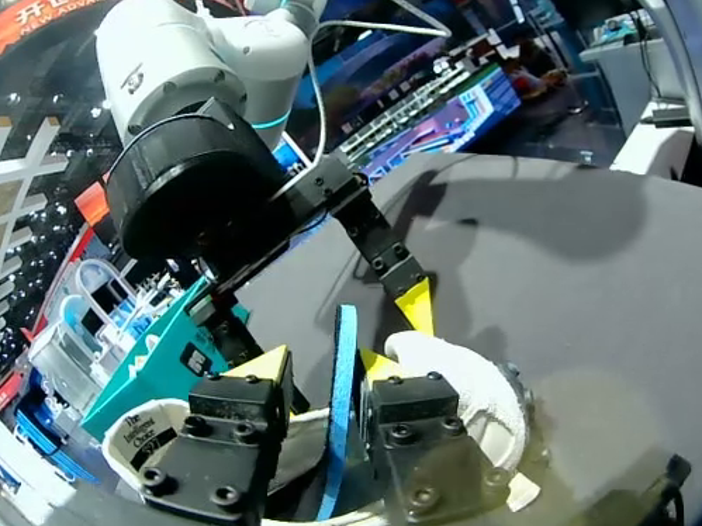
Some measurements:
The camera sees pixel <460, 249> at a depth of 35 cm.
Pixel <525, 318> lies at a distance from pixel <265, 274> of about 79 cm.
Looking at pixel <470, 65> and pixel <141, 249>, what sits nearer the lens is pixel <141, 249>.
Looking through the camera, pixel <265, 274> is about 89 cm away.
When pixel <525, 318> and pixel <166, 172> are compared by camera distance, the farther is pixel <525, 318>.
